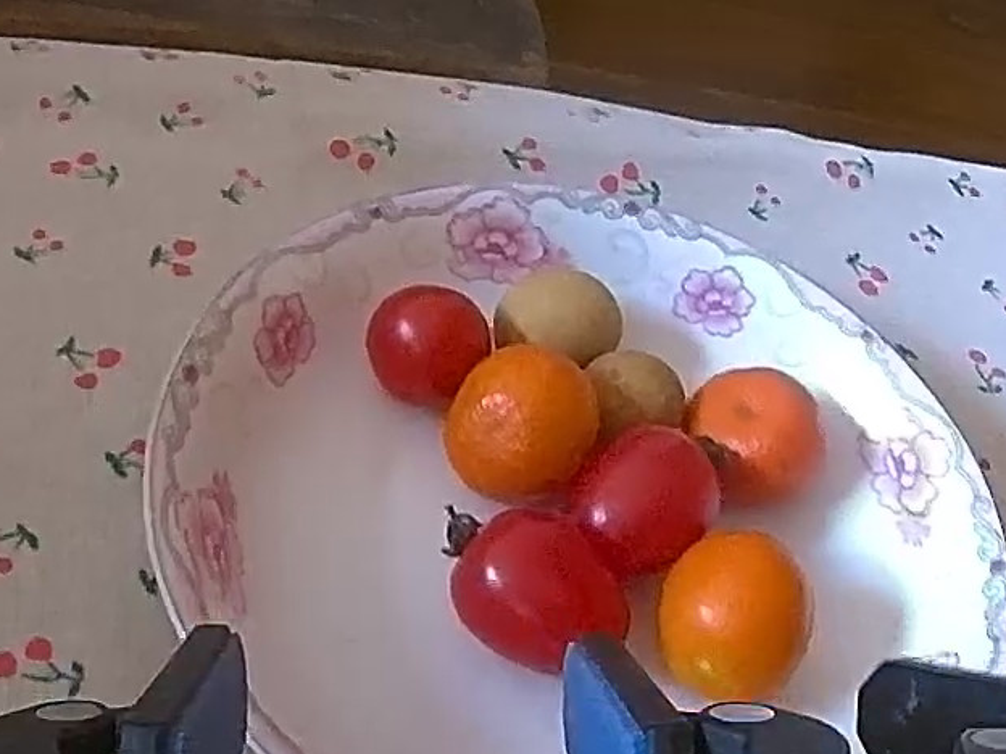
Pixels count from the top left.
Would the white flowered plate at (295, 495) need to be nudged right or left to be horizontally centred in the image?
right
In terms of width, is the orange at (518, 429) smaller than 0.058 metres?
Yes.
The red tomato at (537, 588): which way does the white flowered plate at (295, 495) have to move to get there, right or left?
right
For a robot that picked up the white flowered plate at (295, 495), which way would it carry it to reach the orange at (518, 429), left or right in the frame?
right
